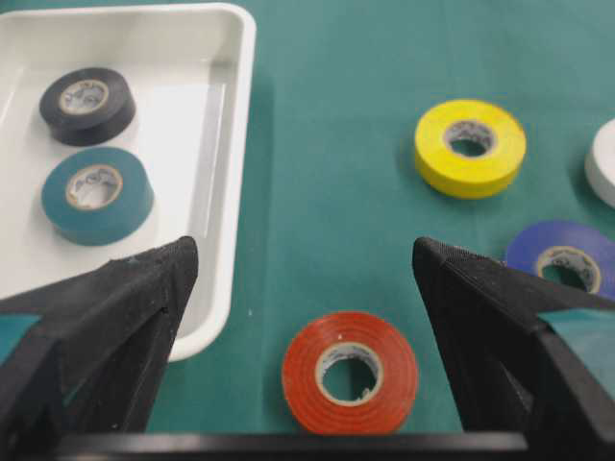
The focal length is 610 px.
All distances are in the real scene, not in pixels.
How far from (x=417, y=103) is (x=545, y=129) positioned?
95 millimetres

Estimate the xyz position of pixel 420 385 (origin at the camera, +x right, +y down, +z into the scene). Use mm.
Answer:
(70, 92, 350)

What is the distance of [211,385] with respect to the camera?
1.168ft

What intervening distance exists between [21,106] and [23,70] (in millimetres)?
40

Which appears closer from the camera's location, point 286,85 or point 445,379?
point 445,379

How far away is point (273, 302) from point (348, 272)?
0.052 meters

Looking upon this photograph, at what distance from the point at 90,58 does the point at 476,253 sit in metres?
0.346

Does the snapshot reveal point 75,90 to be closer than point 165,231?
No

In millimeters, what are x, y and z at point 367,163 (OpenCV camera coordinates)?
(50, -45, 440)

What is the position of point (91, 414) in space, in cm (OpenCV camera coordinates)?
(-4.2, 3.9, 12.5)

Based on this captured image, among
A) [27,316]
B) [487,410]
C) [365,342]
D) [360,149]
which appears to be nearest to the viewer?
[27,316]

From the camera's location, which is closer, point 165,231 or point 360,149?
point 165,231

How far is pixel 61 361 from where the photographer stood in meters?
0.091

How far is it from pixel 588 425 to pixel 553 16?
504 mm

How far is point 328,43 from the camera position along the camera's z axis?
1.674 feet

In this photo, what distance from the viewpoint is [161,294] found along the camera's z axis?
0.449 ft

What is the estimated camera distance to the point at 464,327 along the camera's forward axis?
13.6 centimetres

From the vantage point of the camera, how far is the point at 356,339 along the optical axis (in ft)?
1.139

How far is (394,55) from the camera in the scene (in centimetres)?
49.9

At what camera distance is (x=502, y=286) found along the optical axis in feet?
0.385

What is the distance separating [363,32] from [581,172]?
0.211m

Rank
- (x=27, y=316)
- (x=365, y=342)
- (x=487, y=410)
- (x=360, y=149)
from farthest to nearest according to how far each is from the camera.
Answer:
(x=360, y=149), (x=365, y=342), (x=487, y=410), (x=27, y=316)

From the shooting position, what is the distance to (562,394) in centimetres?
8.9
